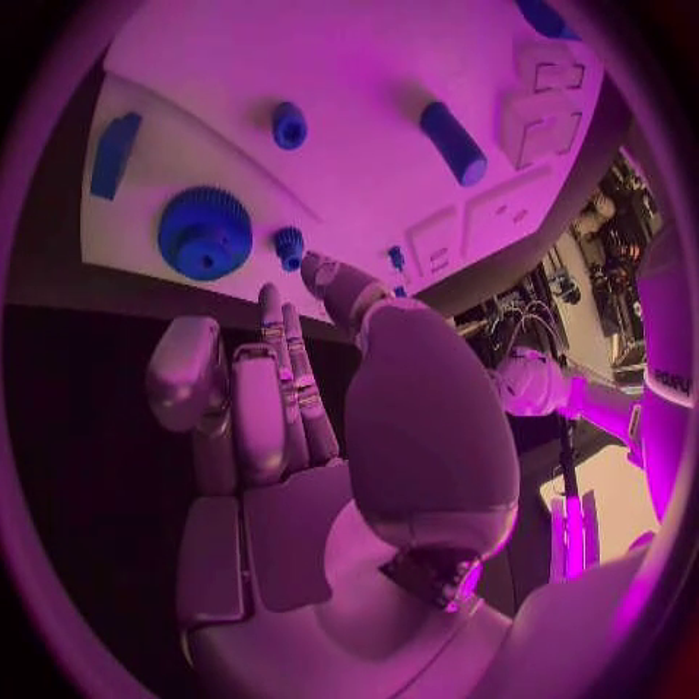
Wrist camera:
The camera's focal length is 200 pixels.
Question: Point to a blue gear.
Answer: (x=205, y=232)

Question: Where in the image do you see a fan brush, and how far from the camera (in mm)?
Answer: No fan brush visible

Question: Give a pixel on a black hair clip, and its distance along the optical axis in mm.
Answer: Not in frame

